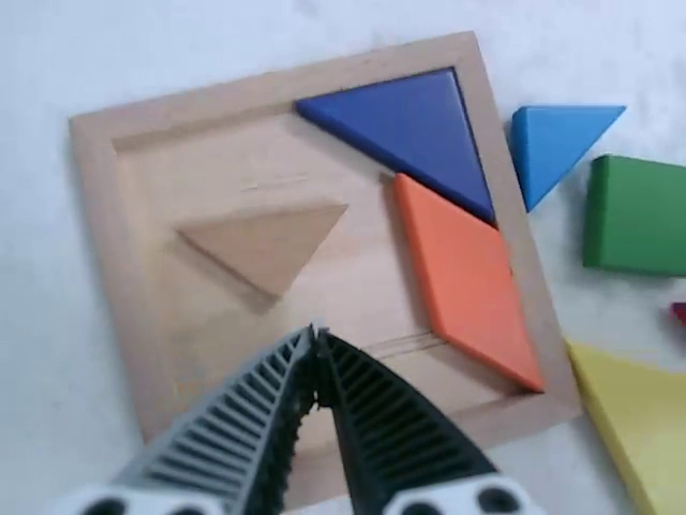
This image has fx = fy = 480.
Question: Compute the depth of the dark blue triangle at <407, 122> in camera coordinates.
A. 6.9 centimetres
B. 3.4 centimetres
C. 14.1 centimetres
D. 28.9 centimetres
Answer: C.

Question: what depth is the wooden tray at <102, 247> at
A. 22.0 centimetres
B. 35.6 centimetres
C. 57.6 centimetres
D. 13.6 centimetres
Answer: D.

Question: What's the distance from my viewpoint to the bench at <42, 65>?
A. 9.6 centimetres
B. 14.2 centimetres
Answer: B.

